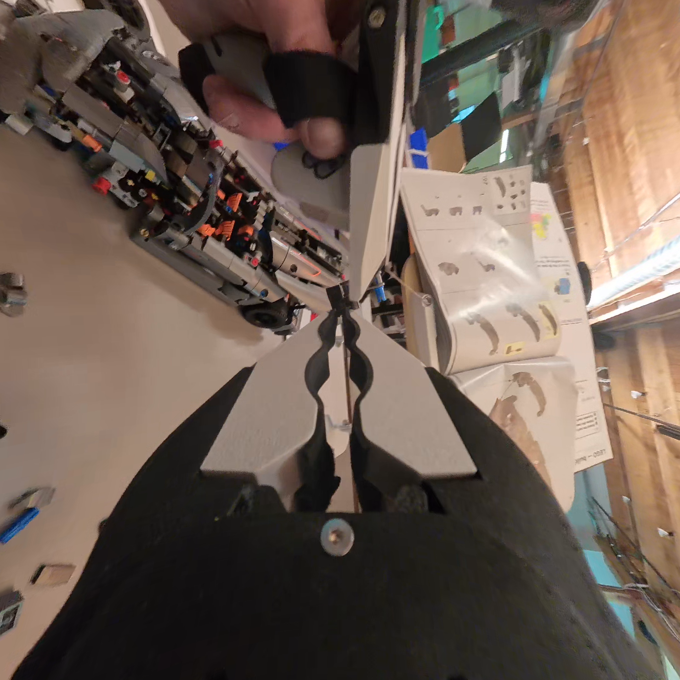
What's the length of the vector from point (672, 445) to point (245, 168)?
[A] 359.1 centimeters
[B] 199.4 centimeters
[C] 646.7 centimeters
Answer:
C
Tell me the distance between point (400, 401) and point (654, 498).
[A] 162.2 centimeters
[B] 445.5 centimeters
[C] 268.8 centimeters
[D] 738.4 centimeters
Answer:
D
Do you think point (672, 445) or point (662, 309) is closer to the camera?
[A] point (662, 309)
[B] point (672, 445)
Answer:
A
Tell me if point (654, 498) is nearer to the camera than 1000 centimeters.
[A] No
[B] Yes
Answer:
B
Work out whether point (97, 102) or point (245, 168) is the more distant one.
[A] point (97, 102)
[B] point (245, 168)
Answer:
B
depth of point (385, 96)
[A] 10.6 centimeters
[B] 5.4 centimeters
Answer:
A
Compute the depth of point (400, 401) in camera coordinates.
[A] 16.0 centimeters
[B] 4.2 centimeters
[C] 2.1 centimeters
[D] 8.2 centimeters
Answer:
D
